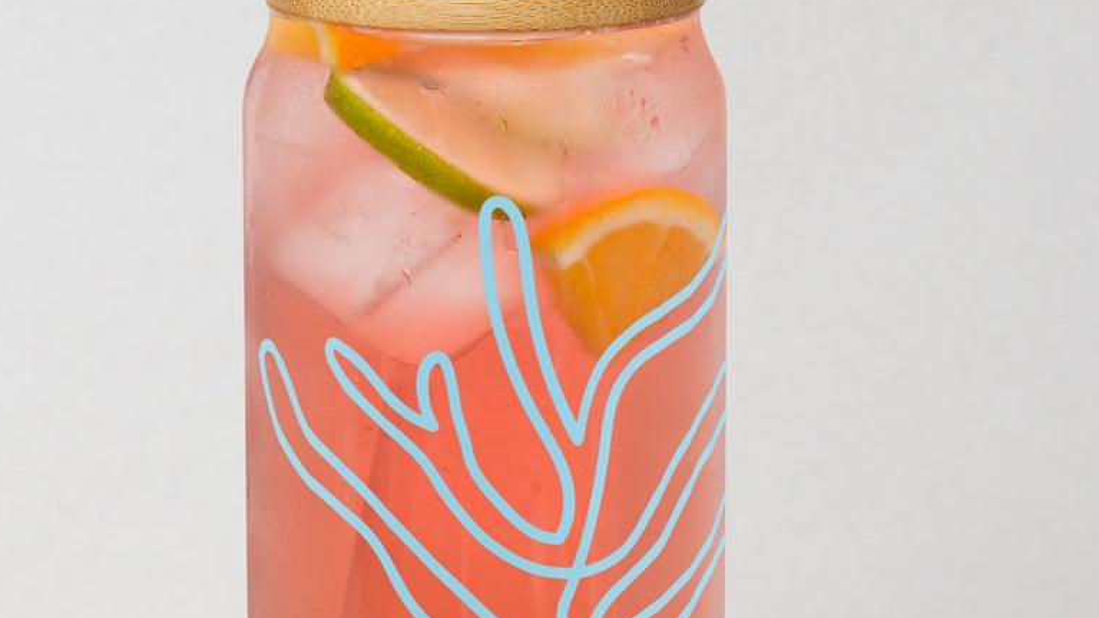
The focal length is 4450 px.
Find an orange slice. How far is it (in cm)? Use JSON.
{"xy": [625, 258], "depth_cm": 70.3}
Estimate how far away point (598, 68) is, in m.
0.70
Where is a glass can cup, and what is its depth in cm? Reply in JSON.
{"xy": [486, 403], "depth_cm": 70.0}
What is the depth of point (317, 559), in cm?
71.5
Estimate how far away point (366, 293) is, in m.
0.70
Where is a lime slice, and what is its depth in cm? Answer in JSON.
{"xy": [406, 146], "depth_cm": 69.5}
